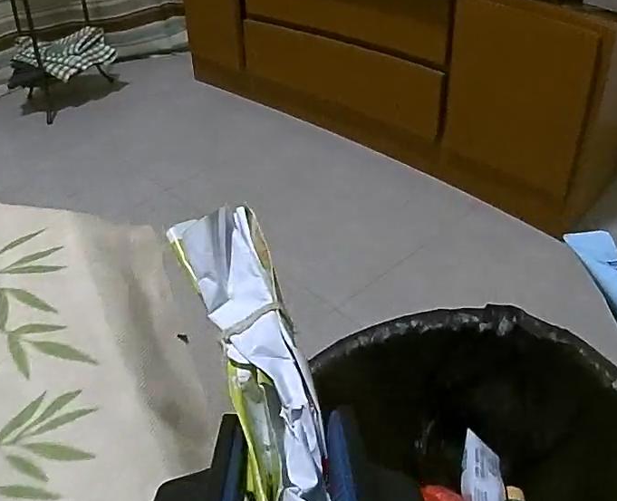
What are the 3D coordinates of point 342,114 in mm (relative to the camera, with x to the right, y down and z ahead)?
(91, -367, 1471)

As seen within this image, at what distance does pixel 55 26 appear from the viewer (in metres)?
1.80

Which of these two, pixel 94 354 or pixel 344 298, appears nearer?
pixel 94 354

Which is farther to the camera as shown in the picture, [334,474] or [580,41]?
[580,41]

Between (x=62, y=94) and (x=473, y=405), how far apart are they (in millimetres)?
2007

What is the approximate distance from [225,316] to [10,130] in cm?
193.6

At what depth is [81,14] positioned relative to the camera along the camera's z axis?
1.82 metres

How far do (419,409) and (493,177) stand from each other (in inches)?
38.04

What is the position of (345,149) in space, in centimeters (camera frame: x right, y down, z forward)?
(10.0, -26.9, 147.0)

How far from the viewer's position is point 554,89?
99.0 cm

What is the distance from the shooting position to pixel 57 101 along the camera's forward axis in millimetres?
1860

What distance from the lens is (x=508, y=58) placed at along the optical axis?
102.6 cm

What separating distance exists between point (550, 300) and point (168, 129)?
3.845ft

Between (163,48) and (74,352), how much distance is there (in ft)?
7.02

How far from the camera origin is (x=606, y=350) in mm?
922

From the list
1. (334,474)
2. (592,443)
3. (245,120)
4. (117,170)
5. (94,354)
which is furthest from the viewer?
(245,120)

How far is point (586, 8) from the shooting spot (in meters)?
0.93

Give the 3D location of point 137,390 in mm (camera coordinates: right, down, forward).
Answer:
(-57, 46, 176)

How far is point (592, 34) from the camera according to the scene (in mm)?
869

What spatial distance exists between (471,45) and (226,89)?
0.95 metres

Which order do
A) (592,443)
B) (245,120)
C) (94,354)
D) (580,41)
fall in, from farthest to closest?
(245,120) > (580,41) > (592,443) > (94,354)

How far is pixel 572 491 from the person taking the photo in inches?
11.80

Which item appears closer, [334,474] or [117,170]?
[334,474]
